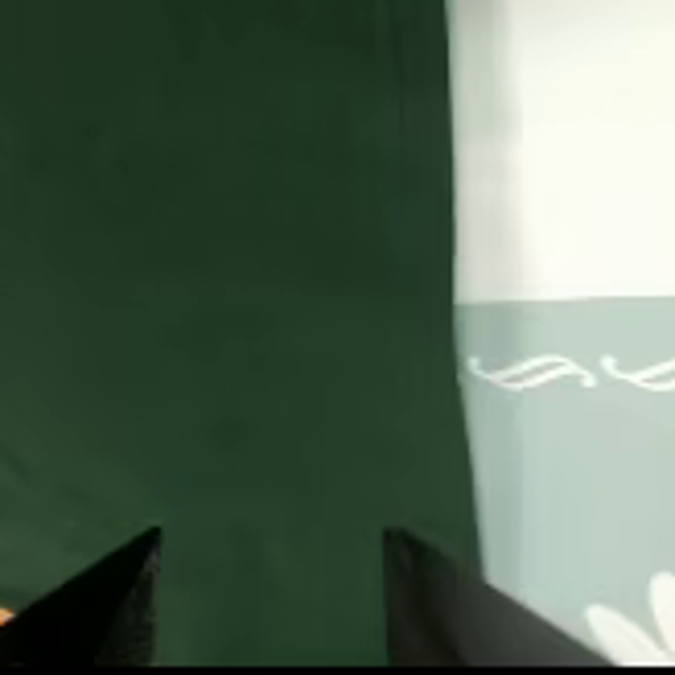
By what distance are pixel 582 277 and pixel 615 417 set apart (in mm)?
38

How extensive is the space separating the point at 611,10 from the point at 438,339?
0.092 m

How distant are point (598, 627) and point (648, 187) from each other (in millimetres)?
130

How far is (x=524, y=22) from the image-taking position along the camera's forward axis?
0.214 m

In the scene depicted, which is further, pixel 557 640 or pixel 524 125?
pixel 524 125

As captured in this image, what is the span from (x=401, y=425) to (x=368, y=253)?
0.054 metres

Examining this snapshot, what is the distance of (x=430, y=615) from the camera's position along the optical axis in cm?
16.0

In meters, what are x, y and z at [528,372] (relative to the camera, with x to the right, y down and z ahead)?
(0.050, 0.009, 0.249)

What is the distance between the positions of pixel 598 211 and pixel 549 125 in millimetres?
23

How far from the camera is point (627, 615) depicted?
0.877 ft

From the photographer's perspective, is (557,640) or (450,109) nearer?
(557,640)

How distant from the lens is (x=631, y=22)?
204 mm

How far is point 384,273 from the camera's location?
0.258 meters

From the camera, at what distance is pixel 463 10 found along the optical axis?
0.219 metres

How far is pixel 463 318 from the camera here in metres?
0.252

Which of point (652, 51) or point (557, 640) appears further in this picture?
point (652, 51)

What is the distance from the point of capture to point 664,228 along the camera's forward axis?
219 mm

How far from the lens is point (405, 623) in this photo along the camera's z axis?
0.173 m

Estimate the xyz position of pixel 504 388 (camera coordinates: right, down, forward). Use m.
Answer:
(0.044, 0.014, 0.255)

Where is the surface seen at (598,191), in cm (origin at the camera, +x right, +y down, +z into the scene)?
(5.9, -3.3, 22.2)
